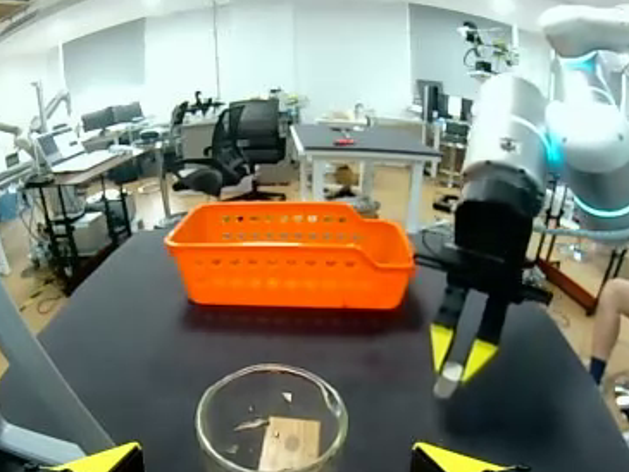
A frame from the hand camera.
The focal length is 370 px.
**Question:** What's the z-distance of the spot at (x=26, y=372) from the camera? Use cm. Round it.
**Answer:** 15 centimeters

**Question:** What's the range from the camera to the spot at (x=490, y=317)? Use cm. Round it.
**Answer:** 29 centimeters

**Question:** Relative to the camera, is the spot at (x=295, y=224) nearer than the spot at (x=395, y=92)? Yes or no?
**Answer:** yes

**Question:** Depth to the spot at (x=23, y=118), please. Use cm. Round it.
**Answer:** 402 centimeters

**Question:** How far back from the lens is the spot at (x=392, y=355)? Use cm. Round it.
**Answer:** 36 centimeters

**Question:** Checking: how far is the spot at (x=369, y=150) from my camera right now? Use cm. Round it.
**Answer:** 168 centimeters

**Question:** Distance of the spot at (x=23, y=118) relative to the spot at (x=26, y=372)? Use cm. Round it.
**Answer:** 597 centimeters

